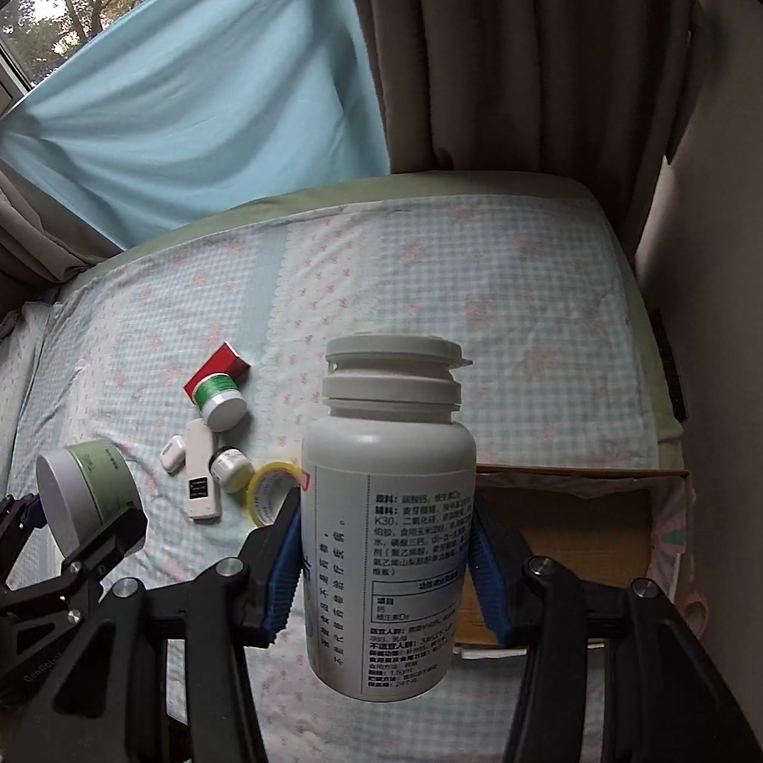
<question>Would you mind estimating how wide the white pill bottle seen at column 389, row 466 is in m?</question>
<answer>around 0.045 m</answer>
<question>Which one is more in the foreground, the cardboard box seen at column 616, row 528 or the yellow tape roll seen at column 274, row 480?</question>
<answer>the cardboard box</answer>
<question>What's the camera's distance to the white pill bottle seen at column 389, row 466 in m?</question>
<answer>around 0.083 m</answer>
<question>what depth is the green-and-white spool seen at column 218, row 399 at
[m]</question>
<answer>around 0.472 m</answer>
